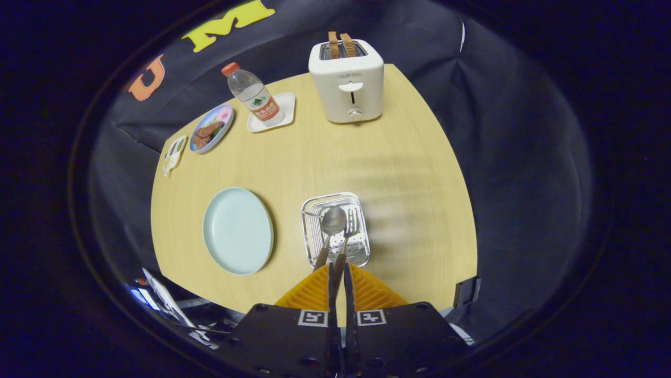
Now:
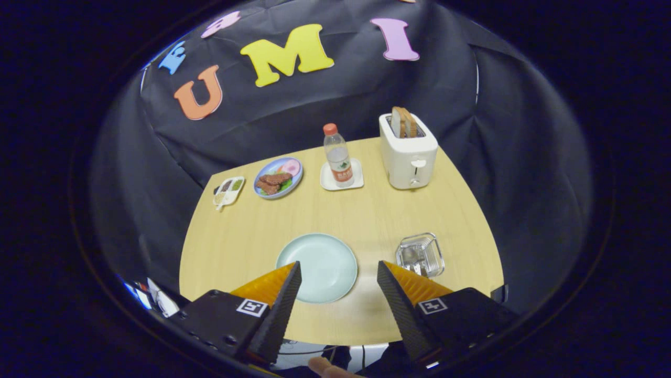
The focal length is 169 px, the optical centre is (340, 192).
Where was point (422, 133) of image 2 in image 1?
[363, 53]
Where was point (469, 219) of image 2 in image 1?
[436, 170]
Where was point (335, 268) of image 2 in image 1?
[253, 228]
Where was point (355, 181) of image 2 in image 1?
[284, 118]
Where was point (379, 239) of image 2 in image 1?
[304, 186]
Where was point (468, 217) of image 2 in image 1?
[435, 167]
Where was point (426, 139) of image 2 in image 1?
[366, 58]
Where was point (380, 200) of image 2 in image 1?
[310, 139]
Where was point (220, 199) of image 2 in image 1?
[168, 163]
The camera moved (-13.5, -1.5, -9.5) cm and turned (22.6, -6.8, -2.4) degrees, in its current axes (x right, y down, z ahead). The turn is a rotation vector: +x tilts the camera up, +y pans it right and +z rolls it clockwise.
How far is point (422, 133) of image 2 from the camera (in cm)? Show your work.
Match in image 1: (363, 53)
Lens distortion: too large to triangulate
Depth: about 38.6 cm
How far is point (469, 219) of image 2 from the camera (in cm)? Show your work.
Match in image 1: (436, 170)
Lens distortion: too large to triangulate
Depth: about 36.2 cm
